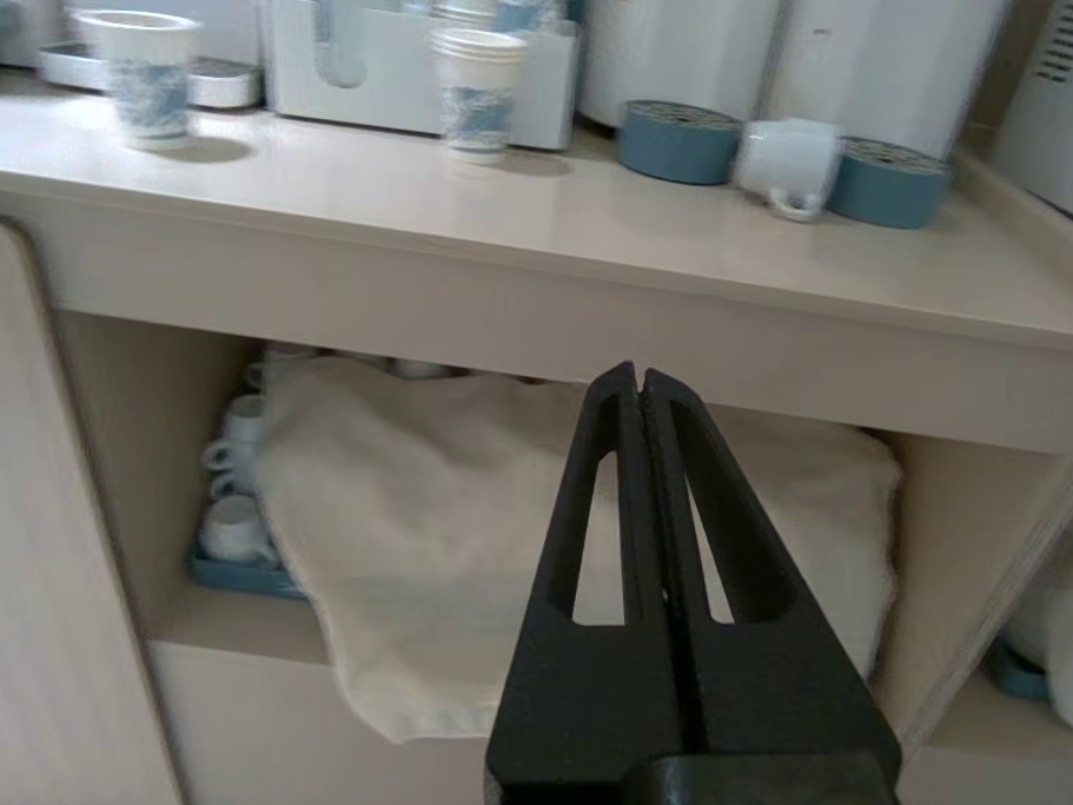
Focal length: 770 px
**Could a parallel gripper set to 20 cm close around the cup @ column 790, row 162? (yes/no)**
yes

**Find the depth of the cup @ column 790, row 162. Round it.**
About 66 cm.

